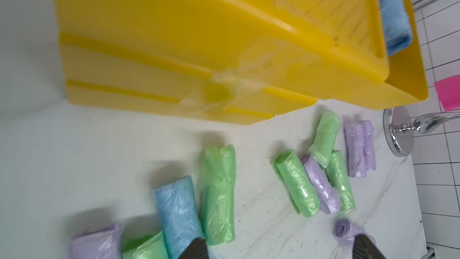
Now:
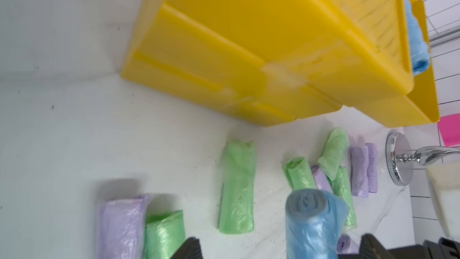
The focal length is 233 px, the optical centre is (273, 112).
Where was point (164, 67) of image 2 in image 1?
[107, 89]
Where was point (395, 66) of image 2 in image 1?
[364, 54]
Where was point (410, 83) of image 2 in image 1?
[386, 69]
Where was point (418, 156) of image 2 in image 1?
[417, 124]
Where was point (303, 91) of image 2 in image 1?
[269, 92]
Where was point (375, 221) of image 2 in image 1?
[376, 199]
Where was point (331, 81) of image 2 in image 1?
[294, 80]
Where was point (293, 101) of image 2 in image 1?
[263, 101]
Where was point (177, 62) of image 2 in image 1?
[118, 83]
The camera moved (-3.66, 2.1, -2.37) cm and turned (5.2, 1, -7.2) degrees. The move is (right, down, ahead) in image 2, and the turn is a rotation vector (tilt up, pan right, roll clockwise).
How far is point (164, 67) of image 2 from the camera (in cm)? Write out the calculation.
In image 1: (107, 89)
Lens distortion: small
Corrected for the turn = (107, 89) rotated by (-5.2, -1, 7.2) degrees = (105, 89)
Shift in x = 105 − 164 = -59 px
Pixels from centre = 105 − 273 = -168 px
Depth = (focal length × move right − pixels from centre × move ahead) / shift = (233 × (-3.66) − (-168) × (-2.37)) / (-59) = (-852.78 − 398.16) / (-59) = -1250.94 / (-59) = 21.2 cm
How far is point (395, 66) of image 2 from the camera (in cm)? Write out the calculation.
In image 1: (364, 54)
Lens distortion: small
Corrected for the turn = (364, 54) rotated by (-5.2, -1, 7.2) degrees = (363, 88)
Shift in x = 363 − 395 = -32 px
Pixels from centre = 363 − 273 = 90 px
Depth = (focal length × move right − pixels from centre × move ahead) / shift = (233 × (-3.66) − 90 × (-2.37)) / (-32) = (-852.78 − (-213.3)) / (-32) = -639.48 / (-32) = 20.0 cm
